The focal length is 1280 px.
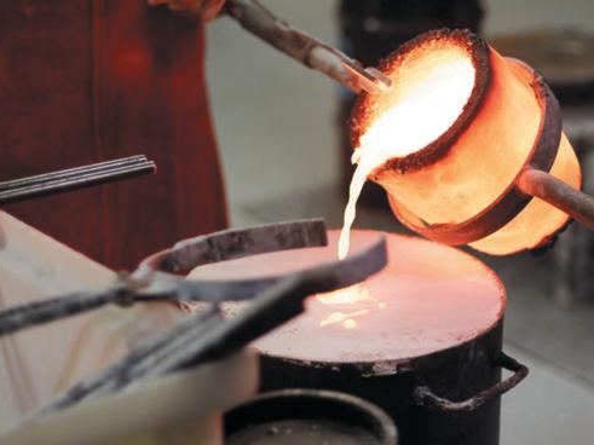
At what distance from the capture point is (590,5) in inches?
265

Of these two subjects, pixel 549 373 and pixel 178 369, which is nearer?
pixel 178 369

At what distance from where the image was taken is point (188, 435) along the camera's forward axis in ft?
3.99

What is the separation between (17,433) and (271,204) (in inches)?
135

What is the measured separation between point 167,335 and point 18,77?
1.32m

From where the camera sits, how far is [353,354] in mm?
1625

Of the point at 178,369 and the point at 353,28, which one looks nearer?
the point at 178,369

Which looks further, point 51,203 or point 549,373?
point 549,373

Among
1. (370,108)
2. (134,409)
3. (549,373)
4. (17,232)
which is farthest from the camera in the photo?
(549,373)

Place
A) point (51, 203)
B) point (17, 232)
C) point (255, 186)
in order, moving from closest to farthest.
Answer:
point (17, 232) → point (51, 203) → point (255, 186)

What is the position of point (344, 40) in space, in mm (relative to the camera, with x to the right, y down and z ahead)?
(152, -588, 4105)

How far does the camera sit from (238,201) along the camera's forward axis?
4579 millimetres

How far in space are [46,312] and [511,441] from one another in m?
2.13

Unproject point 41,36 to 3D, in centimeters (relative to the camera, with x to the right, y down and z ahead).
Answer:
(-48, -35, 244)

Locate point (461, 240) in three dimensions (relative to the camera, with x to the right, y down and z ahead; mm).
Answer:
(219, 24, 1698)

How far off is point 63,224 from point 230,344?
4.51 feet

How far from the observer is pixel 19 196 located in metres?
1.57

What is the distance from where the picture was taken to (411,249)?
78.1 inches

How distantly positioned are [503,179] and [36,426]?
2.48ft

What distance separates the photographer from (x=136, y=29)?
8.23 feet

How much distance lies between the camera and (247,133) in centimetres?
523

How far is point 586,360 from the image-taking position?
353 centimetres

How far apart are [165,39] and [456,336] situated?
3.69 ft
